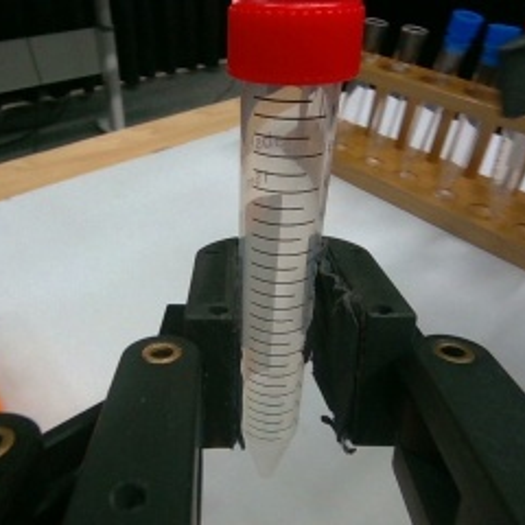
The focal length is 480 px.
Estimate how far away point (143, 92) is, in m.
2.203
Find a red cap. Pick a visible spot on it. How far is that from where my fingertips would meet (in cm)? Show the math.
Where the fingertips would meet: at (274, 294), depth ≈ 11.4 cm
Red cap: at (294, 38), depth ≈ 5.9 cm
Forward = object depth - fingertip depth = 5.9 - 11.4 = -5.5 cm
Right of the fingertips ≈ -0.2 cm
Down from the fingertips ≈ -3.5 cm
Total distance = √(forward² + right² + down²) = √((-5.5)² + (-0.2)² + (-3.5)²) = 6.5 cm
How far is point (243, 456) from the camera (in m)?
0.193
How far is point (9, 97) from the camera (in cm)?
193.4
